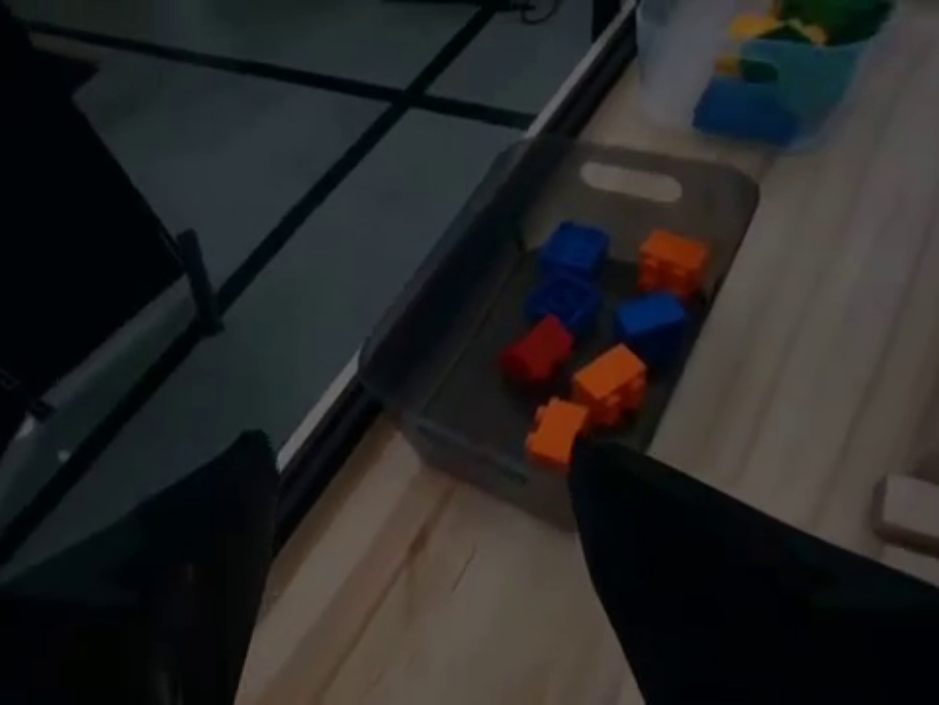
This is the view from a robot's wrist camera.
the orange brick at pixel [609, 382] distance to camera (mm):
320
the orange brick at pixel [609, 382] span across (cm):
3.6
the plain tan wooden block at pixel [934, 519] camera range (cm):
26.8
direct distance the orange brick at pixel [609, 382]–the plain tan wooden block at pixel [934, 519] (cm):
14.3
